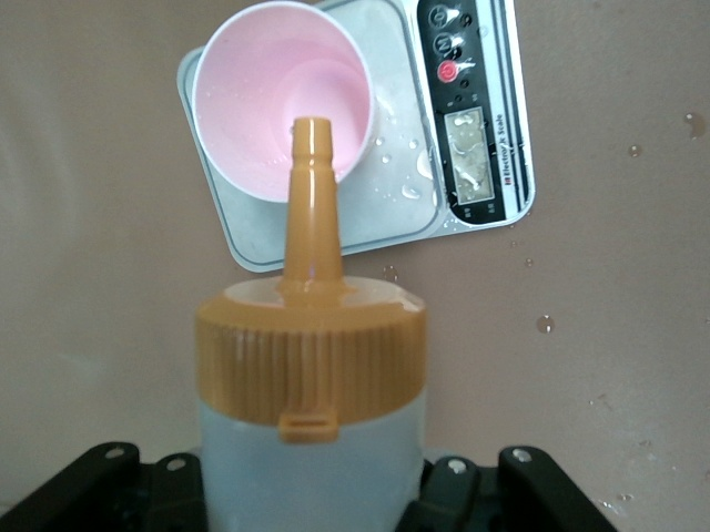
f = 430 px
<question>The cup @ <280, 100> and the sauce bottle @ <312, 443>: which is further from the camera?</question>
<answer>the cup</answer>
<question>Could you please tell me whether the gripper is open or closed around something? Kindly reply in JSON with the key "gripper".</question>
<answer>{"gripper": "closed around something"}</answer>
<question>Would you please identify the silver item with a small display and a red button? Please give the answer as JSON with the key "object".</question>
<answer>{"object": "electronic scale"}</answer>
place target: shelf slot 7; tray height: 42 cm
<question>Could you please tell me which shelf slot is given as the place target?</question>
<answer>The place target is shelf slot 7.</answer>
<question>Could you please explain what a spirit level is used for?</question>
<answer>A spirit level is used to check whether a surface is perfectly horizontal or vertical.</answer>
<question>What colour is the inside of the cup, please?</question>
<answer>Light pink</answer>
